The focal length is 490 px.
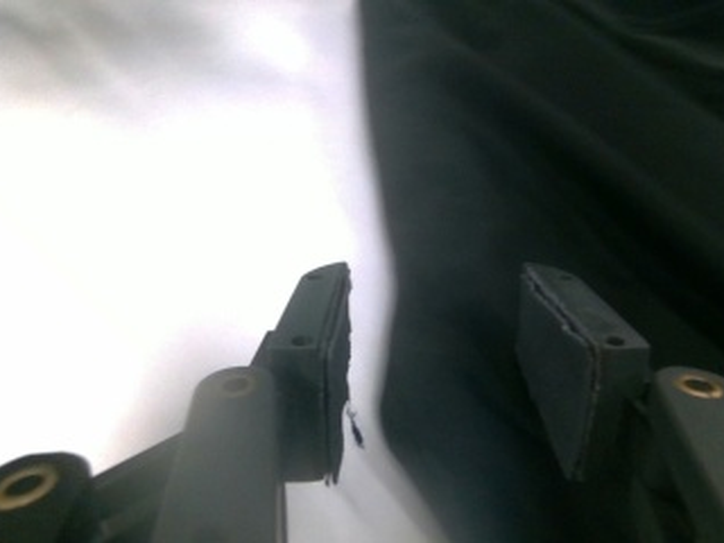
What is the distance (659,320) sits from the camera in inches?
4.90

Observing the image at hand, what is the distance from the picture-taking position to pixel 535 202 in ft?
0.52

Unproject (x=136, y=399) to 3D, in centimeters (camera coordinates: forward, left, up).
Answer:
(12.8, 5.7, -3.3)

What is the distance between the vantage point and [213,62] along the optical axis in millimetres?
202

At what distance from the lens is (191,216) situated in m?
0.16

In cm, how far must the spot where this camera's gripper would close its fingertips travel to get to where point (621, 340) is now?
4.6

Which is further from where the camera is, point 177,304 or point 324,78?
point 324,78

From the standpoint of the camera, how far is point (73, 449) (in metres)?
0.12

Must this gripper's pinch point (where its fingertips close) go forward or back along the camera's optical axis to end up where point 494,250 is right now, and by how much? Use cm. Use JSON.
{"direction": "forward", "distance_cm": 3.2}

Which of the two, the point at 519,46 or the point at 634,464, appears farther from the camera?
the point at 519,46

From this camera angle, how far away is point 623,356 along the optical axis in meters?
0.07

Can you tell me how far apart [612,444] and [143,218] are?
0.14m

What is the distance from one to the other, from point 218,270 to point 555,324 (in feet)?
0.33

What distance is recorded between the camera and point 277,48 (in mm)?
206

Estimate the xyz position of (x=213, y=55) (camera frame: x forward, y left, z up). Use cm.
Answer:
(20.5, 6.1, 8.9)

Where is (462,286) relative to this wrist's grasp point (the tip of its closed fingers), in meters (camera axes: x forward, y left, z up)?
(0.023, -0.013, 0.004)

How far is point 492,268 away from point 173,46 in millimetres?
164

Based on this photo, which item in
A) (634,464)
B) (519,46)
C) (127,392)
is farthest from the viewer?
(519,46)

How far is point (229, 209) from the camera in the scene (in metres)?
0.16

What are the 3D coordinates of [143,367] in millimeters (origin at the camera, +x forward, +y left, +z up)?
(132, 57, -25)

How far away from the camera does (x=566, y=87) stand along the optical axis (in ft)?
0.59

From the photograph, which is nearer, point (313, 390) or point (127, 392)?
point (313, 390)

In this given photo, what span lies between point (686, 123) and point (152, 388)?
0.628 feet

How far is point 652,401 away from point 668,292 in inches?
3.07

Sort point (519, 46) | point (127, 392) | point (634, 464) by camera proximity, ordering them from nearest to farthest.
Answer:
point (634, 464)
point (127, 392)
point (519, 46)

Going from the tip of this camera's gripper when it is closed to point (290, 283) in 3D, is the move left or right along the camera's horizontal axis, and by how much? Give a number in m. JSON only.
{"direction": "left", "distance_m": 0.036}

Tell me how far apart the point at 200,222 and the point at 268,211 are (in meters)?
0.02
